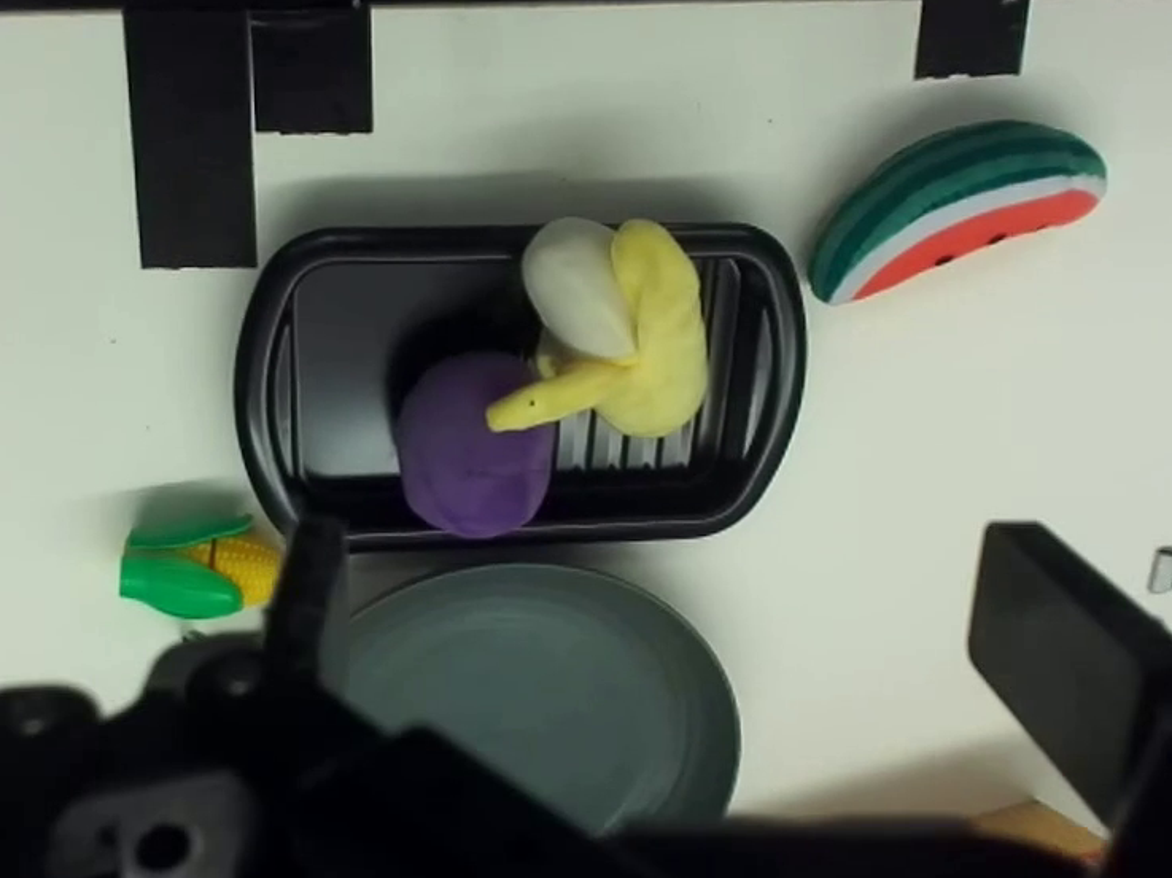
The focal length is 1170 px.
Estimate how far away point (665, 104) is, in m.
0.50
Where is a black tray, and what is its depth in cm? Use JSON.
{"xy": [380, 298], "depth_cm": 51.2}
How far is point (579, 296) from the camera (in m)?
0.46
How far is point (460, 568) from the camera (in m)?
0.55
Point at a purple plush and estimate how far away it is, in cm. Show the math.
Location: (471, 468)
Opposite edges: (475, 353), (475, 538)
Span in pixels = 538 − 353 = 185 px
Actual span ≈ 7.9 cm
Distance = focal length × actual span ÷ span in pixels = 1170 × 7.9 ÷ 185 = 50.0 cm
